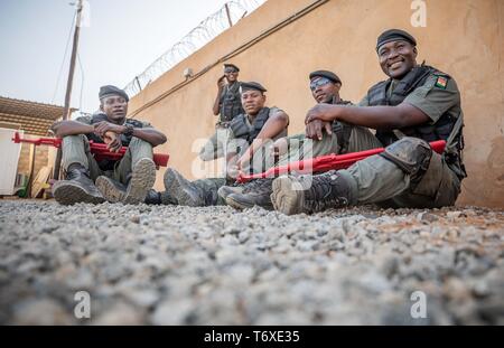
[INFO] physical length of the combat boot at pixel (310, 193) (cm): 29.0
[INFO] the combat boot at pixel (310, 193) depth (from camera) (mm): 1205
